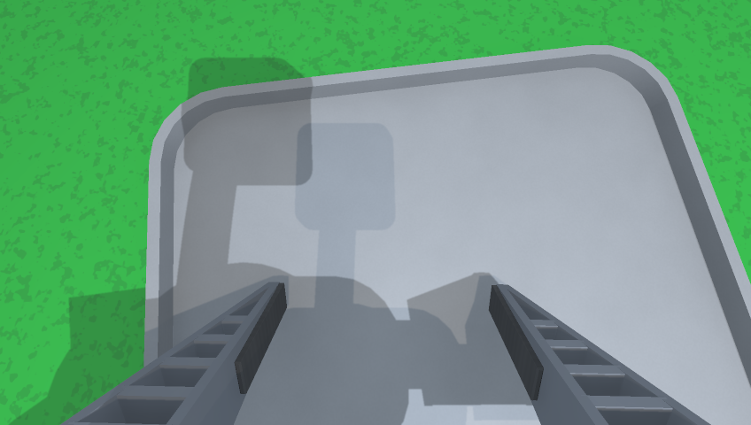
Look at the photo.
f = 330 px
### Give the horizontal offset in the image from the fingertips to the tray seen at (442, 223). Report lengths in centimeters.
2.3 cm to the right

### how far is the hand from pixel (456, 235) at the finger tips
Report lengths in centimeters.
4.0 cm

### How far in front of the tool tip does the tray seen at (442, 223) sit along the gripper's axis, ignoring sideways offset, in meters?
0.023 m

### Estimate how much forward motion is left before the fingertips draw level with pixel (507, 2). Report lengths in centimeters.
9.2 cm

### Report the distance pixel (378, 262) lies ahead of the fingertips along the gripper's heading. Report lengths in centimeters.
1.3 cm

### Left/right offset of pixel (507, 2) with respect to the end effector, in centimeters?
6.1 cm to the right

